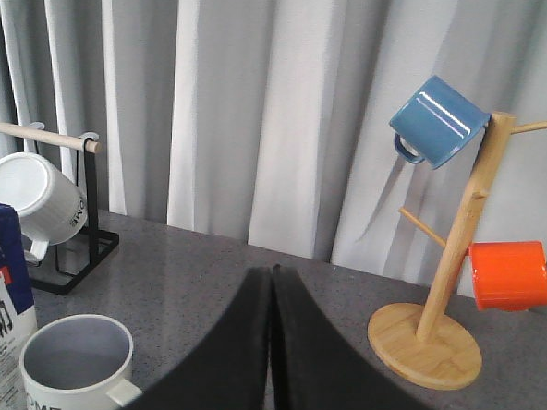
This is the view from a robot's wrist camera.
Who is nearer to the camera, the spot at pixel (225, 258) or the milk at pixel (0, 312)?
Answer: The milk at pixel (0, 312)
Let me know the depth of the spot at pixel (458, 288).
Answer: 0.671 m
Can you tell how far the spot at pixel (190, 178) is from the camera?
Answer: 0.686 m
